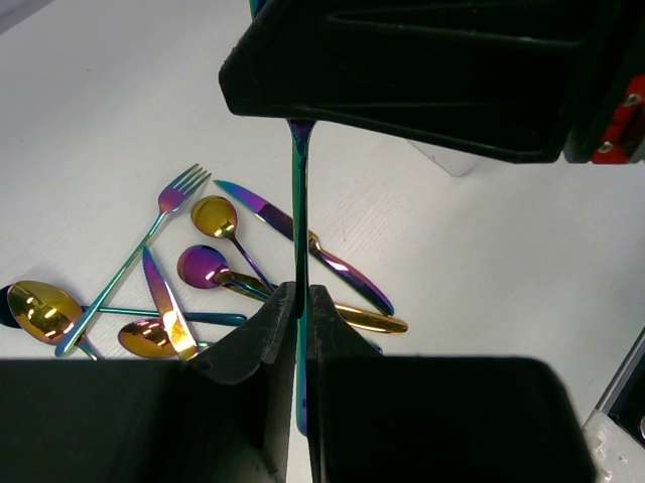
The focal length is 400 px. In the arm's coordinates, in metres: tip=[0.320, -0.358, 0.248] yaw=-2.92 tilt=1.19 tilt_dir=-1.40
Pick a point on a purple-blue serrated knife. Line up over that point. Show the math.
Purple-blue serrated knife: pixel (272, 215)
Going straight down, the gripper lands at: (304, 292)
Offset right in the picture ≈ -0.011 m
Offset up in the picture ≈ 0.117 m
Picture right, in the arm's axes = (cos(yaw), sin(yaw)) = (cos(-2.92), sin(-2.92)) = (-0.976, -0.220)
Picture up, in the arm's axes = (-sin(yaw), cos(yaw)) = (0.220, -0.976)
Move = offset right × picture right + offset up × picture up = -0.011 × (-0.976, -0.220) + 0.117 × (0.220, -0.976) = (0.036, -0.112) m
Target = tip + move = (0.320, -0.358) + (0.036, -0.112) = (0.356, -0.470) m
Length of the move = √(0.036² + (-0.112)²) = 0.118 m
Lined up already (within 0.02 m)? 0.118 ≥ 0.02, so no
